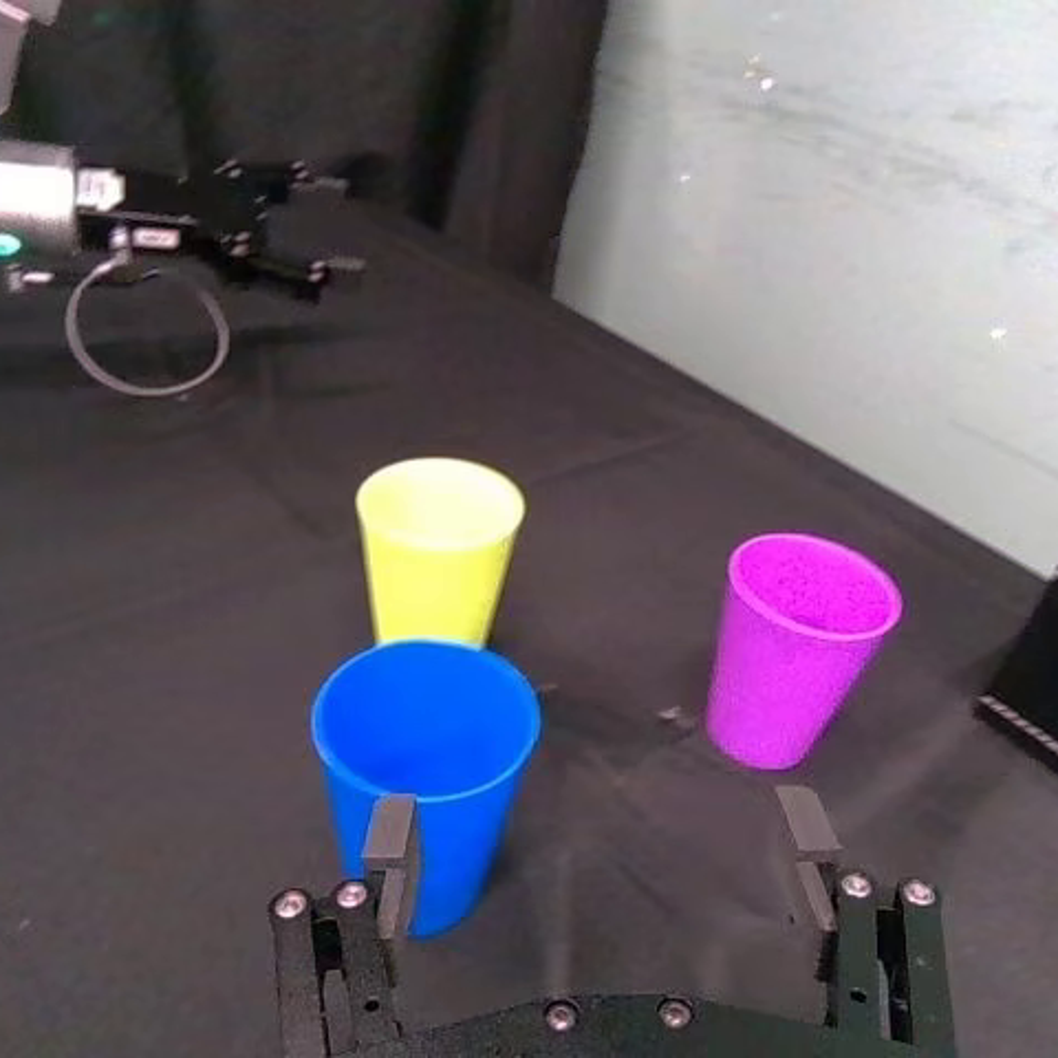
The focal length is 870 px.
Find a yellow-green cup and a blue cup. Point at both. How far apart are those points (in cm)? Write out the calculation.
Yellow-green cup: at (439, 519), depth ≈ 37.3 cm
Blue cup: at (435, 721), depth ≈ 29.8 cm
Offset in the image plane ≈ 7.2 cm
Depth offset = 37.3 - 29.8 = 7.5 cm
Straight-line distance = √(offset in the image plane² + depth offset²) = √(7.2² + 7.5²) = 10.4 cm
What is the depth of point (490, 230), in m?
1.052
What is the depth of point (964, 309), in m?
0.755
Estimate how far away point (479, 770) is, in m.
0.299
